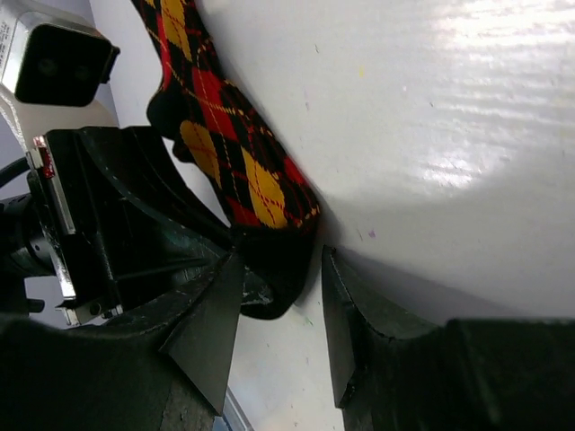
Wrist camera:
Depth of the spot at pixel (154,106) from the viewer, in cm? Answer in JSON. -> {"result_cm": 23.7}
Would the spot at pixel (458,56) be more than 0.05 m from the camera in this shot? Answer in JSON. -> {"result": true}
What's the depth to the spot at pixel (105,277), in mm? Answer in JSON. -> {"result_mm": 181}
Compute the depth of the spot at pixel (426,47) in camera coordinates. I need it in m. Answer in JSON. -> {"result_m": 0.087}
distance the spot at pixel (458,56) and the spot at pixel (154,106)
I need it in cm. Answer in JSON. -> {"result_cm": 20.9}
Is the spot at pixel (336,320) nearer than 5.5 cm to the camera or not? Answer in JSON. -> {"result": false}
